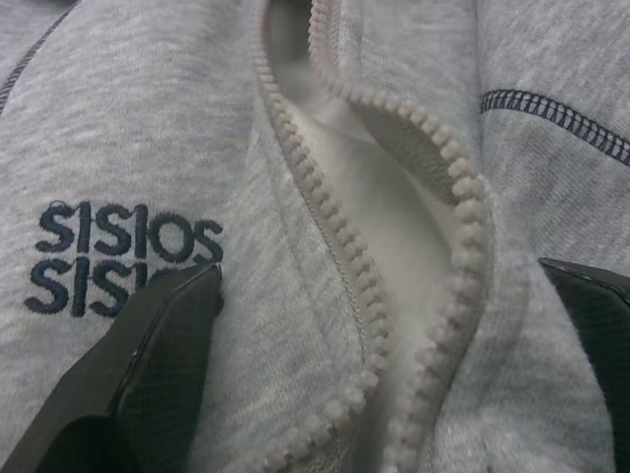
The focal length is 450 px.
The surface at (422, 412) sits 6.6 cm from the camera.
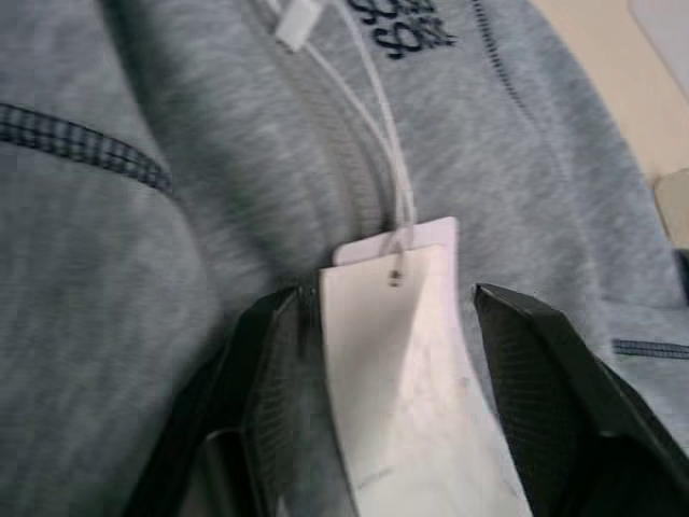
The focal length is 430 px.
The surface at (402, 372) sits 10.9 cm from the camera.
